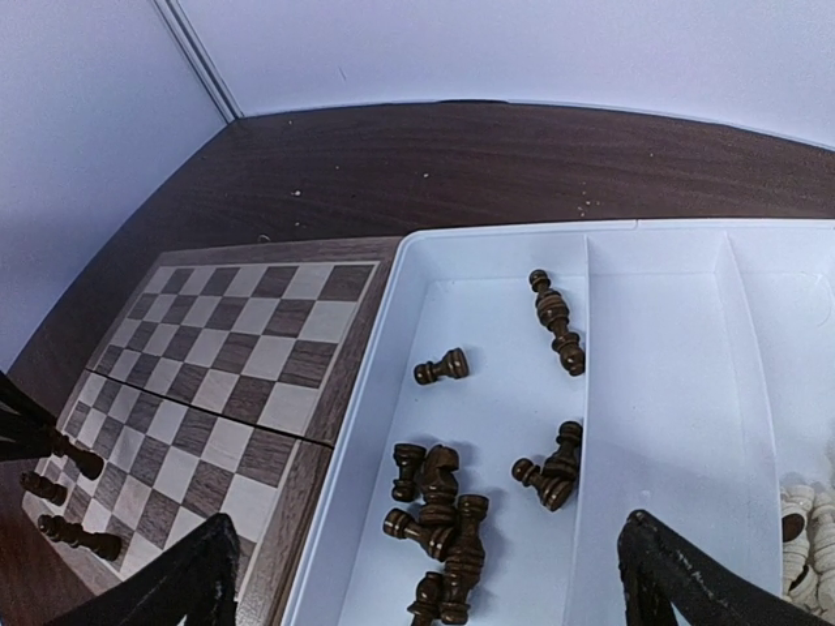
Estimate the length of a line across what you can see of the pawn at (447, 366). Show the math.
True size ≈ 2.8 cm
Endpoints: (415, 377), (466, 360)
Size in the image = sqrt((466 - 415)^2 + (377 - 360)^2) = 54 px
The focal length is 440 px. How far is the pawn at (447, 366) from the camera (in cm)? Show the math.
Distance = focal length * true size / size in the image = 440 * 2.8 / 54 = 22.8 cm
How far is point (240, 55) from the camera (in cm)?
59.3
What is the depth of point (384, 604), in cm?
16.6
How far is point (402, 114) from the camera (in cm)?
46.7
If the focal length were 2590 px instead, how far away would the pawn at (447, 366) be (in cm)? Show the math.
Distance = focal length * true size / size in the image = 2590 * 2.8 / 54 = 134.3 cm
